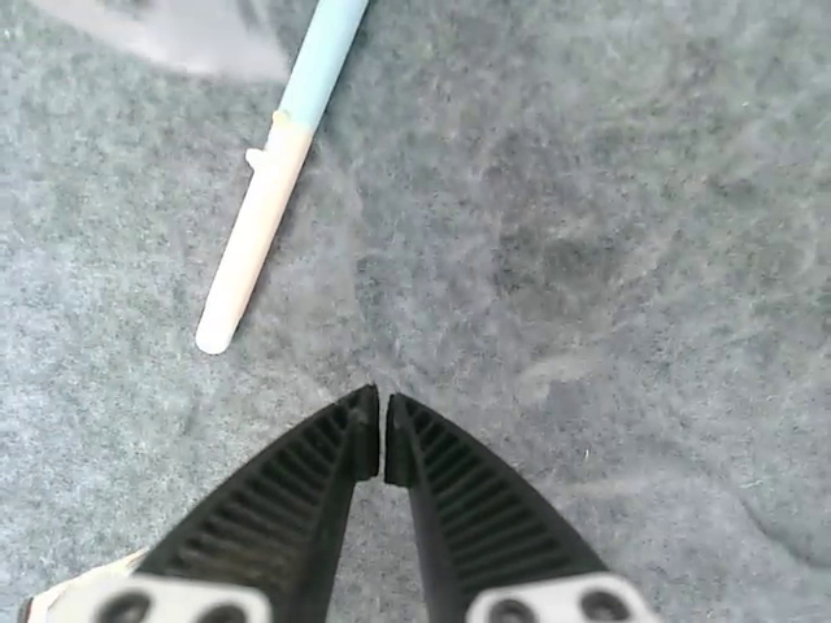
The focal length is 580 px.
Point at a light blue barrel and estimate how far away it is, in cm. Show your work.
Position in the image: (321, 65)
Edges: (300, 50), (341, 66)
Span in the image = √((341 − 300)² + (66 − 50)²) = 44 px
True span ≈ 1.2 cm
Depth = focal length × true span ÷ span in the image = 580 × 1.2 ÷ 44 = 15.8 cm
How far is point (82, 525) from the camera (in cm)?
22.4
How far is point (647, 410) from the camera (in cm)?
19.1
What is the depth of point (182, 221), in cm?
18.8
